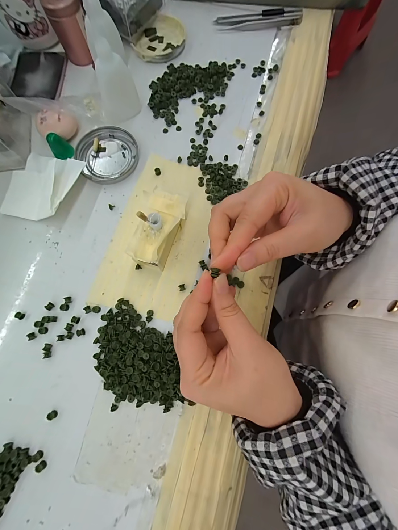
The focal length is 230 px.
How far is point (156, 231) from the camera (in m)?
0.23
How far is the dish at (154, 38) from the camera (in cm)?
33.7
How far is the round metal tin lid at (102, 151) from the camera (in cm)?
29.3
